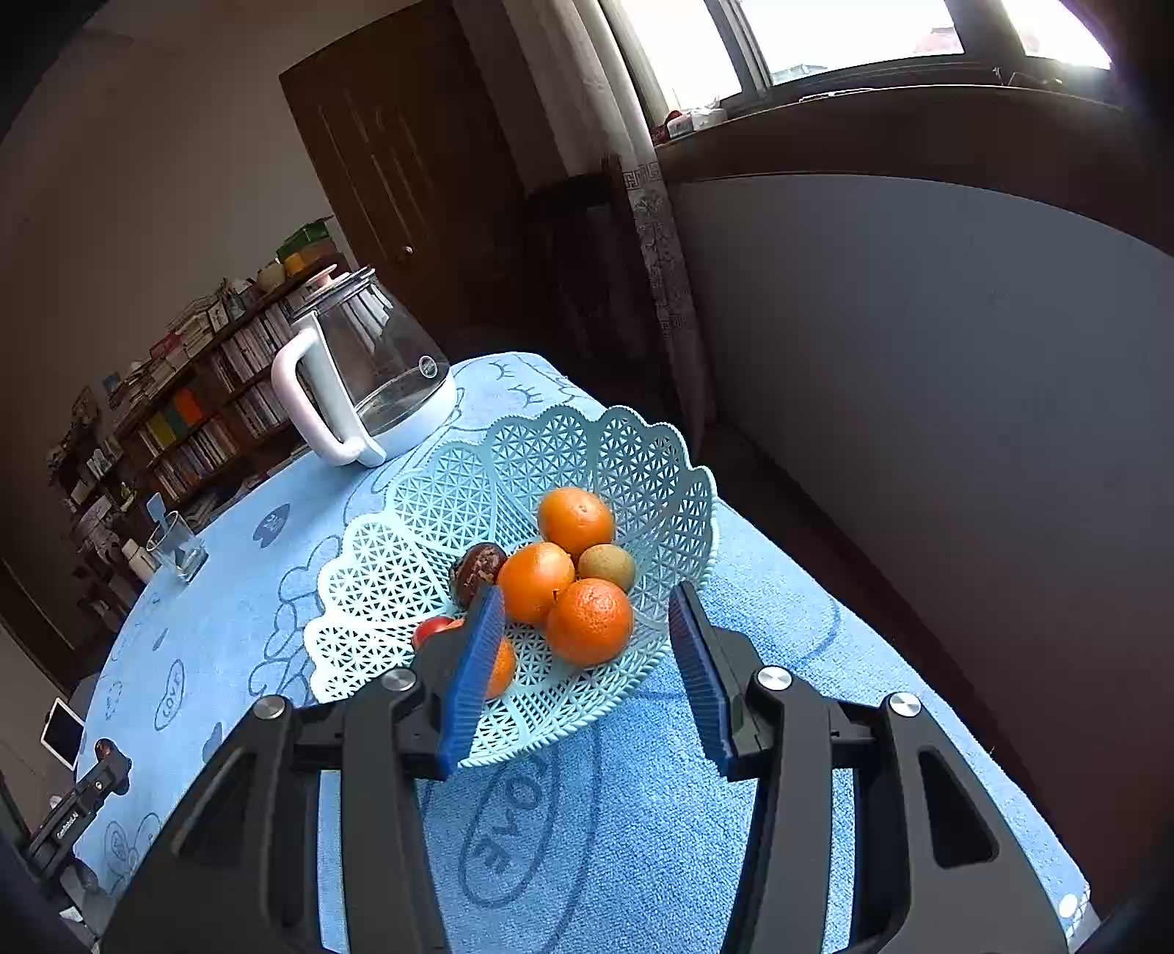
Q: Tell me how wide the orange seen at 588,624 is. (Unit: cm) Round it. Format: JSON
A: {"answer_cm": 3}
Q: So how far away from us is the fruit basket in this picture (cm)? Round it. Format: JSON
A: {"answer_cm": 29}
